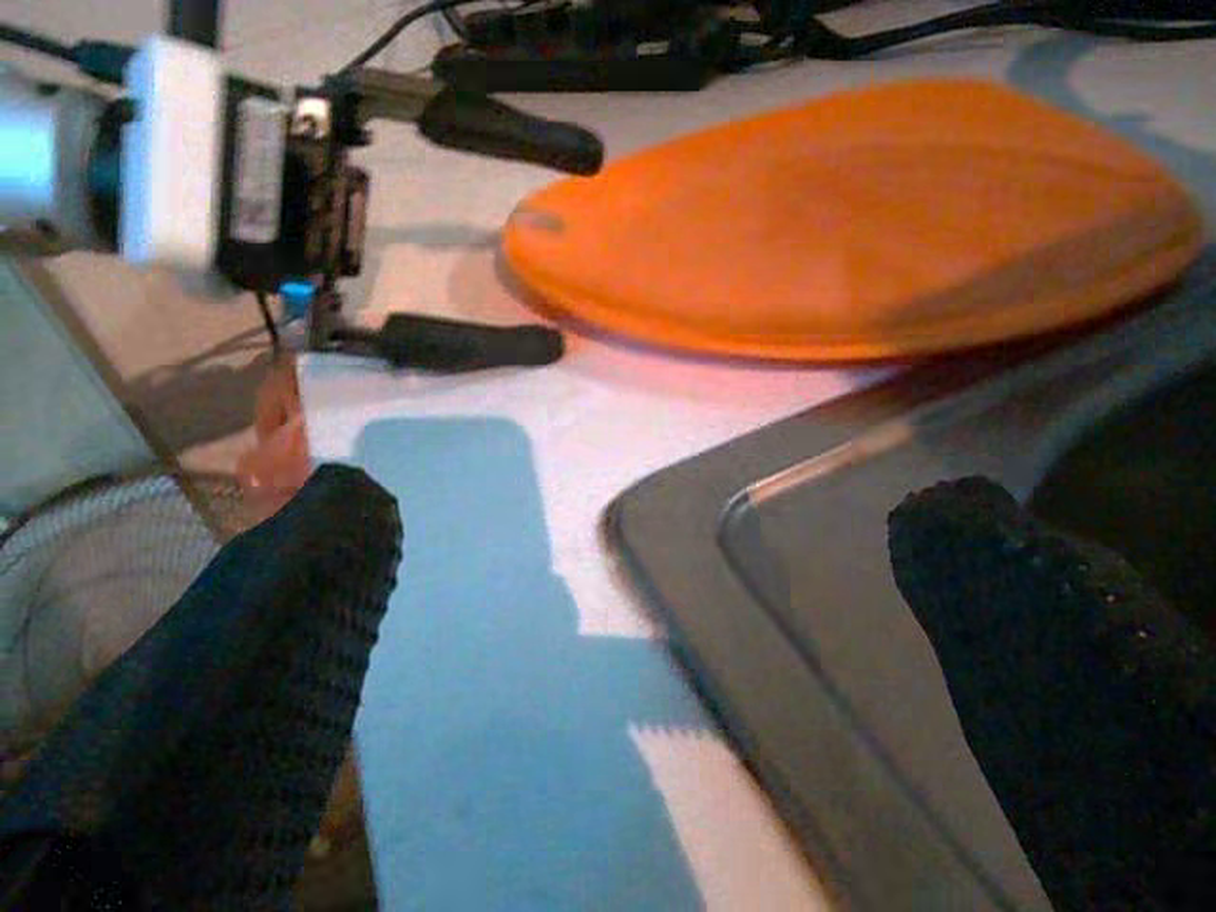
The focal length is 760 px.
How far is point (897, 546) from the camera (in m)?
0.10
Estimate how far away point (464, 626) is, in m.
0.18
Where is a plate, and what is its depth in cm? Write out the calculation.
Location: (855, 211)
Edge pixels: (519, 293), (1165, 170)
Apparent span = √((1165 - 519)² + (293 - 170)²) = 658 px
Real span ≈ 23.6 cm
Distance from the camera = focal length · real span / apparent span = 760 · 23.6 / 658 = 27.3 cm
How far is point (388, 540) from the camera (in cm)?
9.3
